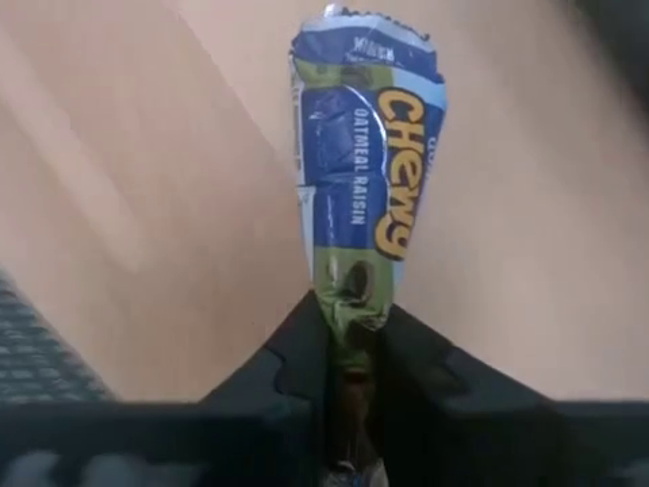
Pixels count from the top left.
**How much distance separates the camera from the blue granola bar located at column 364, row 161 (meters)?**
About 0.083 meters.

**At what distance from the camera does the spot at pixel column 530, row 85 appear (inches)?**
About 5.2 inches.

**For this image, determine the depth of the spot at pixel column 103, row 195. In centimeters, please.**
About 12.6 centimeters.

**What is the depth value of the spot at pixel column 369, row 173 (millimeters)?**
About 83 millimeters.

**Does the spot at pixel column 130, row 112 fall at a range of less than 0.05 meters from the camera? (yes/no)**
No.

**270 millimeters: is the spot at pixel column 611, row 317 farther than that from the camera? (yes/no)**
No.

